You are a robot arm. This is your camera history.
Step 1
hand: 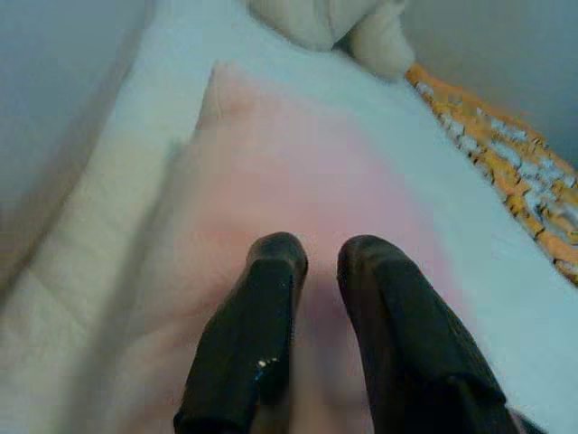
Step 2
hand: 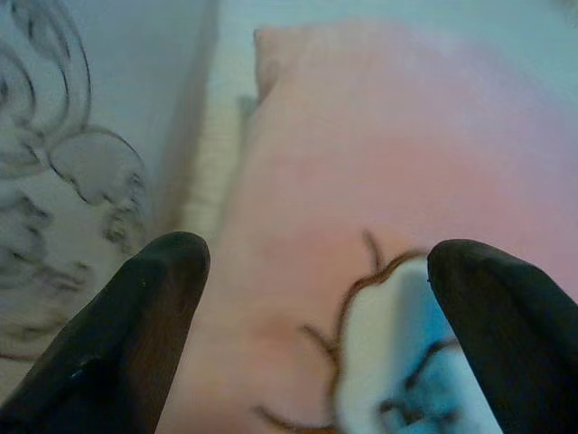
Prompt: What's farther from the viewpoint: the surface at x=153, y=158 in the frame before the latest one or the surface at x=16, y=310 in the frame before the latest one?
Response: surface at x=153, y=158 in the frame before the latest one

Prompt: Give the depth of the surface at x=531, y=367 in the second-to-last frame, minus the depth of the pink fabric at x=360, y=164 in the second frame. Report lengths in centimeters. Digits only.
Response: 31.2

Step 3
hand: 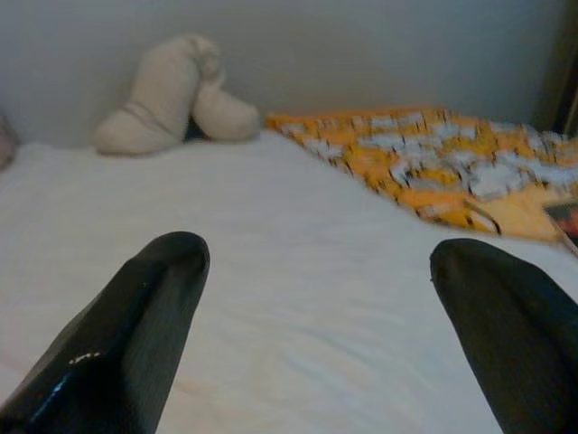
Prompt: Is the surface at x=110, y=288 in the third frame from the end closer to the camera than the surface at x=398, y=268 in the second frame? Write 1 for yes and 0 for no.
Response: 0

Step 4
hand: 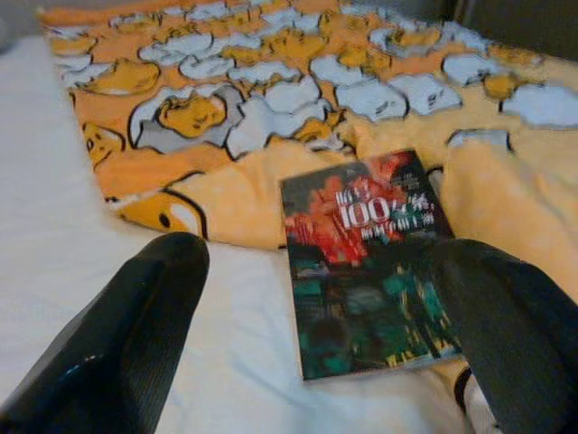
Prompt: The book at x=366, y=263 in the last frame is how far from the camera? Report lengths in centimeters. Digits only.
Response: 30.1

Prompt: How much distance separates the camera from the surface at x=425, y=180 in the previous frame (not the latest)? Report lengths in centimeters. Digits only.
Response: 78.7

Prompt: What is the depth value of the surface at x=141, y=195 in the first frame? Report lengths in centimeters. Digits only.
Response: 35.9

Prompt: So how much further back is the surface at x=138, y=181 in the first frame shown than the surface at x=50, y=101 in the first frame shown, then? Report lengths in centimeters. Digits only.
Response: 14.4

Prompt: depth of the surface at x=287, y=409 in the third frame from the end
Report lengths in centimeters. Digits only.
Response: 11.0

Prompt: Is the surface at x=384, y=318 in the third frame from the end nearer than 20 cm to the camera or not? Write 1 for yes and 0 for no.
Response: 1

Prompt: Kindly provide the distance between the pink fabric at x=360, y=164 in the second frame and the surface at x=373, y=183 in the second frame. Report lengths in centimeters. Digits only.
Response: 1.4

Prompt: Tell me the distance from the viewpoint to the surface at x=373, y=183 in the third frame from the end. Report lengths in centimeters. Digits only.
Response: 15.6

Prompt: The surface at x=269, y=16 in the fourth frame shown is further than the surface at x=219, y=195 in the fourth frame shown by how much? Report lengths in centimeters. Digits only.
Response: 46.9

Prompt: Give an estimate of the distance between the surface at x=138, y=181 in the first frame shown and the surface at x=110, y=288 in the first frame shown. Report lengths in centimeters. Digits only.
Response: 12.7

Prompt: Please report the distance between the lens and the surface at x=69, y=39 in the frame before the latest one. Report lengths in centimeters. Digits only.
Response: 96.6

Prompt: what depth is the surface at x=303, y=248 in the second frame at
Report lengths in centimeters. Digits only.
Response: 13.9

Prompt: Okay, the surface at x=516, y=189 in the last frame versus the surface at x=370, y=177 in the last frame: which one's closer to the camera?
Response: surface at x=516, y=189 in the last frame

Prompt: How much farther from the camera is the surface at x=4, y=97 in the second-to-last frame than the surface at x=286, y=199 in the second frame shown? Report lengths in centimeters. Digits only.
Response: 81.7

